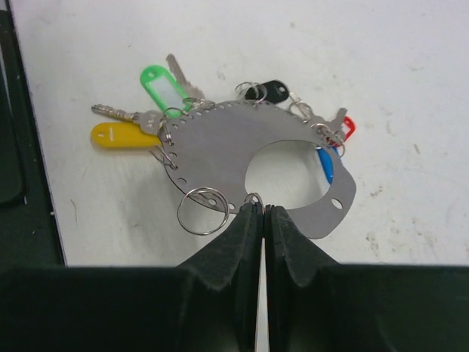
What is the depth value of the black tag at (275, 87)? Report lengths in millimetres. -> 293 mm
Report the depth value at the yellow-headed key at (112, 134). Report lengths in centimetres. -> 21.6 cm
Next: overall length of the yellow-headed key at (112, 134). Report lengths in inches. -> 1.6 in
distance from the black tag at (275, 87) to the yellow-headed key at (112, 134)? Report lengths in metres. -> 0.142 m
